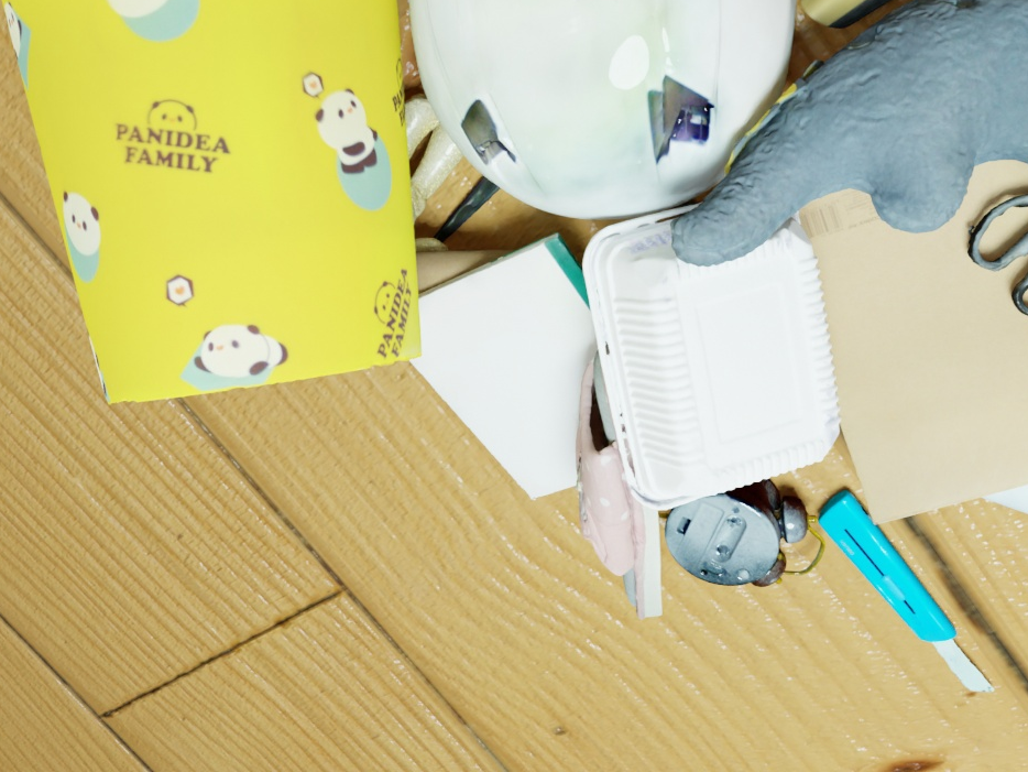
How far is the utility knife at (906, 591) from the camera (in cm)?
74.7
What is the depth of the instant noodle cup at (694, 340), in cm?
57.5
